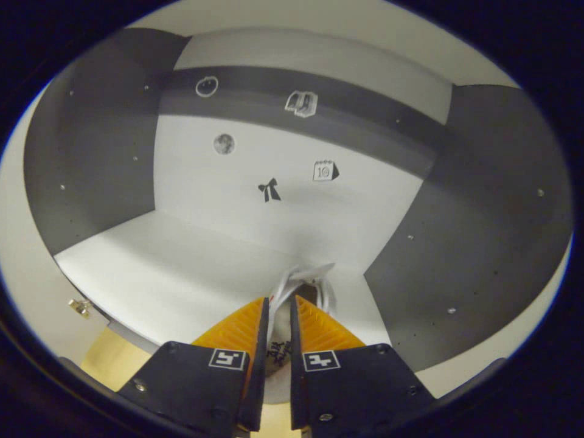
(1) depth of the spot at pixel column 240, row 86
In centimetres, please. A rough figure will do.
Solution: 24 centimetres
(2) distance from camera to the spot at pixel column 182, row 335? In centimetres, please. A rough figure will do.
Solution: 14 centimetres
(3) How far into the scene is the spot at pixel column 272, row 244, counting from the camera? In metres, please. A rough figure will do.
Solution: 0.38 metres
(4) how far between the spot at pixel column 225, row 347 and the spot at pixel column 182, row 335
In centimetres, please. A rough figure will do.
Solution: 12 centimetres
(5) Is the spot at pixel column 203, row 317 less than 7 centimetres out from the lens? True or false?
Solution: false
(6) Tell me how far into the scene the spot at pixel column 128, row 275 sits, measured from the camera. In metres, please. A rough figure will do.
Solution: 0.18 metres
